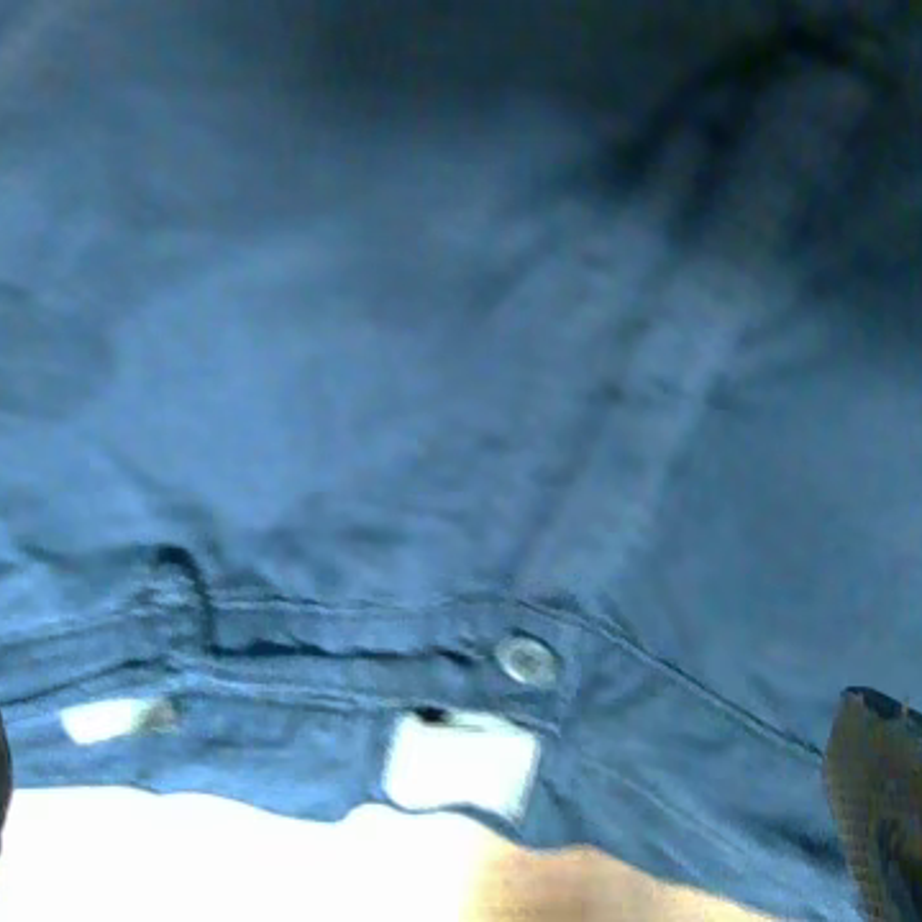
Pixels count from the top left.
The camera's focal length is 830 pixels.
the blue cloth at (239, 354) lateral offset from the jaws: Left 4.4 cm.
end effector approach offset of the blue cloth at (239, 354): 12.9 cm.
